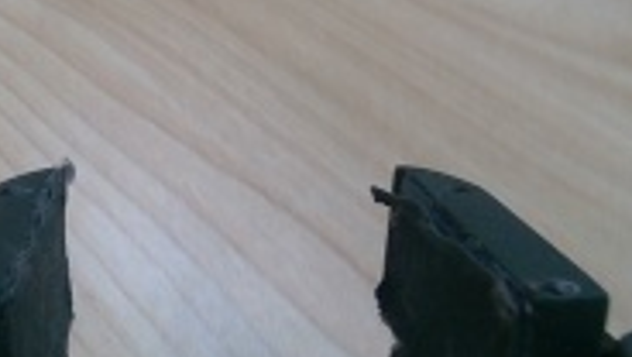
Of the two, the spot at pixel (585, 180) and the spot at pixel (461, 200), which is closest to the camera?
the spot at pixel (461, 200)
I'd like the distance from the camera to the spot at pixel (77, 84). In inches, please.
approx. 7 inches
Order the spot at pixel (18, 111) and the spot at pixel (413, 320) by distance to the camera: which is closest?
the spot at pixel (413, 320)
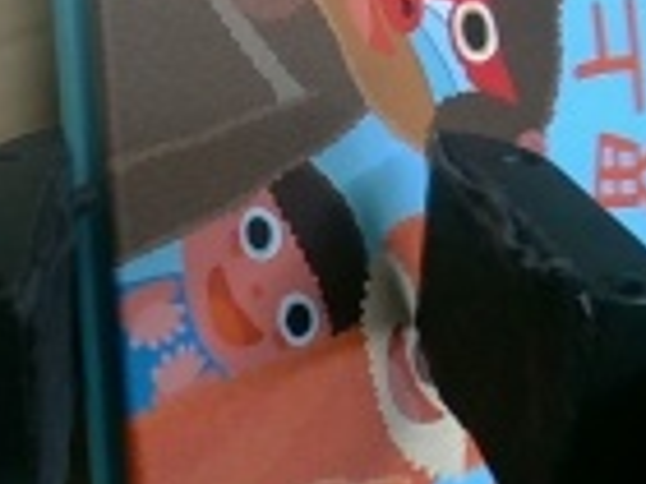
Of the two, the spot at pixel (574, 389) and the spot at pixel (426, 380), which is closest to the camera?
the spot at pixel (574, 389)
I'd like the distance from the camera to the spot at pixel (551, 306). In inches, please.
approx. 3 inches
